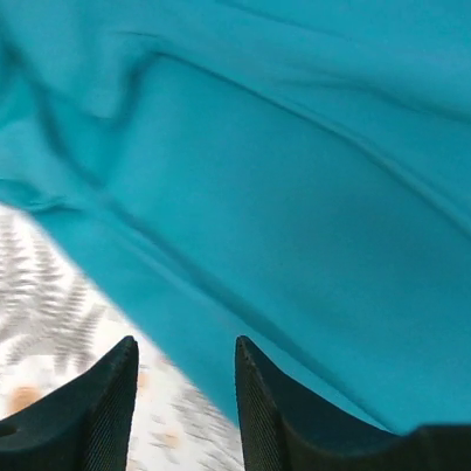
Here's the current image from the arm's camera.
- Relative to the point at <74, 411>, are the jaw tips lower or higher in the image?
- higher
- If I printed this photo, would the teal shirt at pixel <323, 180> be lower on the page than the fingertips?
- no
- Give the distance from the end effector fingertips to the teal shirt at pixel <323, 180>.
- 4.6 inches
